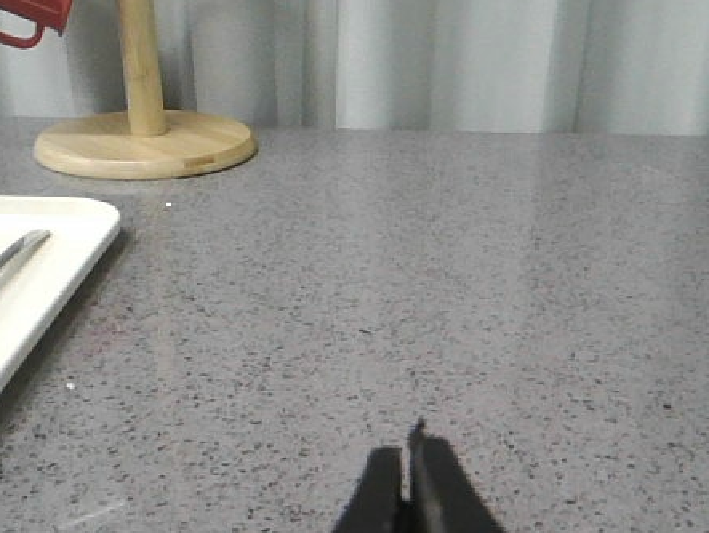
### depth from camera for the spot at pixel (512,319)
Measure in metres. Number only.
0.354

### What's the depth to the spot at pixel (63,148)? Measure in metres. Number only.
0.544

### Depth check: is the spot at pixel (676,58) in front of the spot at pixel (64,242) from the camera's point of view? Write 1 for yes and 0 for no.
0

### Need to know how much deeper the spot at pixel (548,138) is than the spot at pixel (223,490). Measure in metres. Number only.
0.405

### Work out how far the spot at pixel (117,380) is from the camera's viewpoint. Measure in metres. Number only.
0.305

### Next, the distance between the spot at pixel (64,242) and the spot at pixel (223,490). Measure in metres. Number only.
0.224

